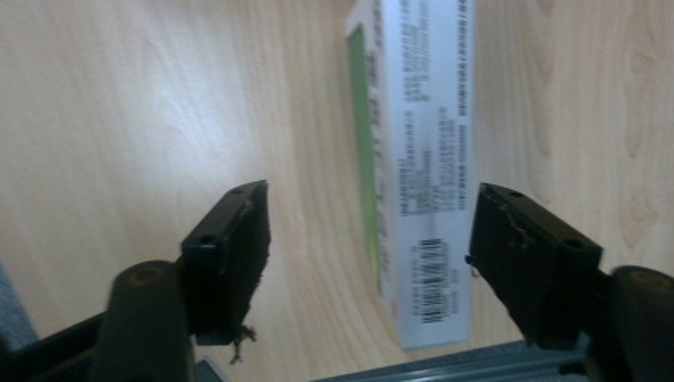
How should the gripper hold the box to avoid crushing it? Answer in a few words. Squeeze gently across its narrow width
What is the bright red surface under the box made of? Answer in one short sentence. The surface isn't red; it's pale tan with a wood-grain look.
Please verify whether the lens is less than 20 cm from the carton at [422, 159]. yep
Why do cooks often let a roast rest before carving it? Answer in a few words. So it keeps more juice
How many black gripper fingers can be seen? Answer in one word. Two
